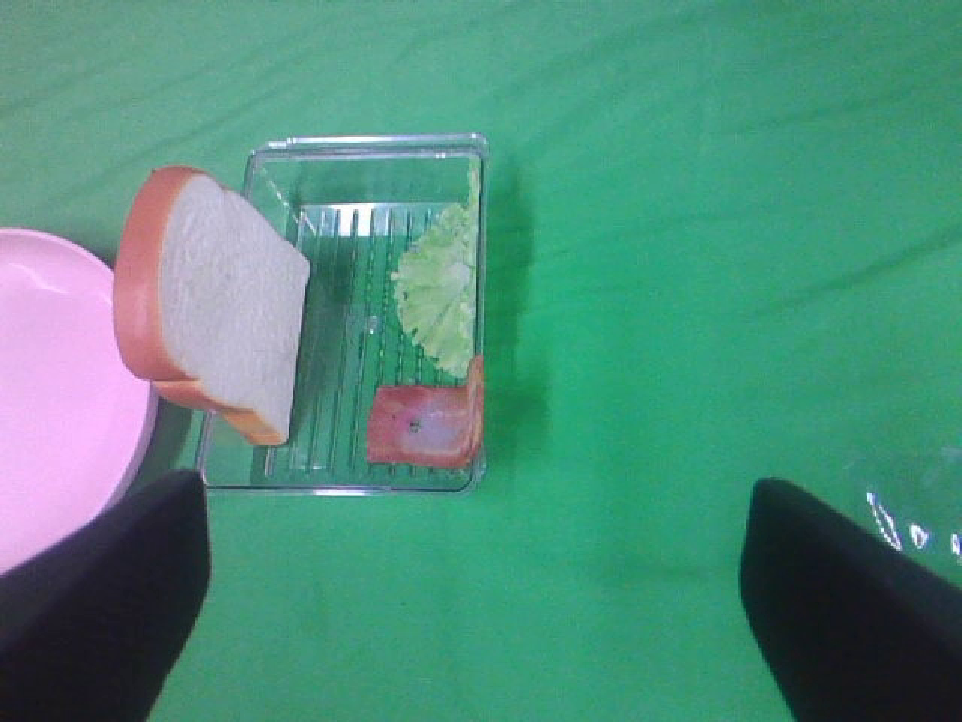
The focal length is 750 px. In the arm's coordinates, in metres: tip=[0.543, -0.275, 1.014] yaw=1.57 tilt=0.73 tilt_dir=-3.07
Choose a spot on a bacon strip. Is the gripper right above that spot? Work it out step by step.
Bacon strip: pixel (429, 421)
Going straight down, the gripper lands at: (501, 589)
Gap right in the picture ≈ -0.037 m
Gap up in the picture ≈ 0.082 m
Picture right, in the arm's axes = (cos(yaw), sin(yaw)) = (cos(1.57), sin(1.57)) = (0.001, 1.000)
Picture up, in the arm's axes = (-sin(yaw), cos(yaw)) = (-1.000, 0.001)
Move = gap right × picture right + gap up × picture up = -0.037 × (0.001, 1.000) + 0.082 × (-1.000, 0.001) = (-0.082, -0.037) m
New position = tip + move = (0.543, -0.275) + (-0.082, -0.037) = (0.461, -0.312) m
Length of the move = √((-0.082)² + (-0.037)²) = 0.090 m
Lined up (within 0.02 m)? 0.090 ≥ 0.02, so no
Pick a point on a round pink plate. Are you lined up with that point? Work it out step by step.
Round pink plate: pixel (53, 391)
Going straight down, the gripper lands at: (501, 589)
Gap right in the picture ≈ -0.243 m
Gap up in the picture ≈ 0.103 m
Picture right, in the arm's axes = (cos(yaw), sin(yaw)) = (cos(1.57), sin(1.57)) = (0.001, 1.000)
Picture up, in the arm's axes = (-sin(yaw), cos(yaw)) = (-1.000, 0.001)
Move = gap right × picture right + gap up × picture up = -0.243 × (0.001, 1.000) + 0.103 × (-1.000, 0.001) = (-0.103, -0.243) m
New position = tip + move = (0.543, -0.275) + (-0.103, -0.243) = (0.440, -0.518) m
Length of the move = √((-0.103)² + (-0.243)²) = 0.264 m
Lined up (within 0.02 m)? 0.264 ≥ 0.02, so no
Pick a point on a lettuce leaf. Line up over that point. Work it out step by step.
Lettuce leaf: pixel (439, 279)
Going straight down, the gripper lands at: (501, 589)
Gap right in the picture ≈ -0.034 m
Gap up in the picture ≈ 0.167 m
Picture right, in the arm's axes = (cos(yaw), sin(yaw)) = (cos(1.57), sin(1.57)) = (0.001, 1.000)
Picture up, in the arm's axes = (-sin(yaw), cos(yaw)) = (-1.000, 0.001)
Move = gap right × picture right + gap up × picture up = -0.034 × (0.001, 1.000) + 0.167 × (-1.000, 0.001) = (-0.167, -0.034) m
New position = tip + move = (0.543, -0.275) + (-0.167, -0.034) = (0.376, -0.309) m
Length of the move = √((-0.167)² + (-0.034)²) = 0.170 m
Lined up before the move (within 0.02 m)? 0.170 ≥ 0.02, so no
